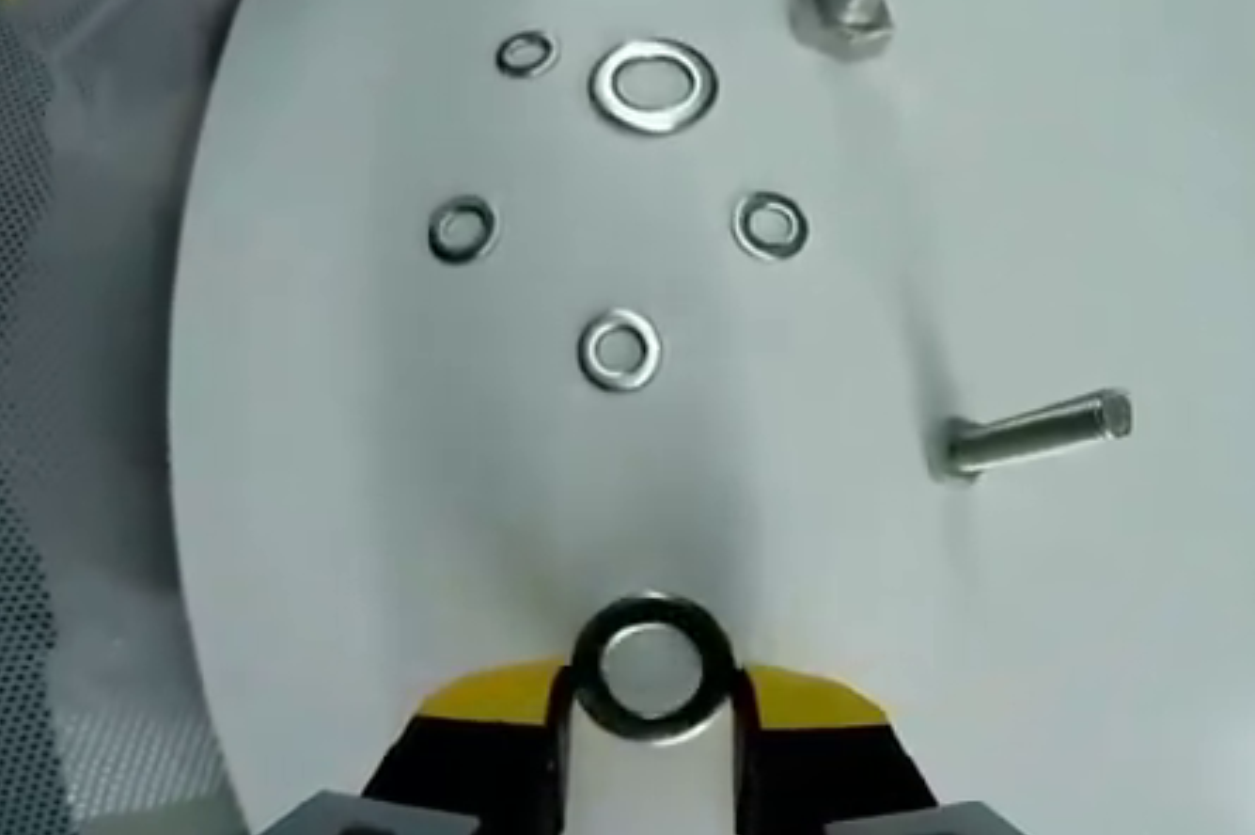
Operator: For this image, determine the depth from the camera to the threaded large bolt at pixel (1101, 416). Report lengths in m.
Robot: 0.076 m.
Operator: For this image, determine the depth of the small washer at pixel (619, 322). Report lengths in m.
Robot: 0.141 m.
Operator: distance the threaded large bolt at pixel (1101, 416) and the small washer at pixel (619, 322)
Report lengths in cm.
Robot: 10.5 cm.
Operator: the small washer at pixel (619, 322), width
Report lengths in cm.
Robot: 1.9 cm.
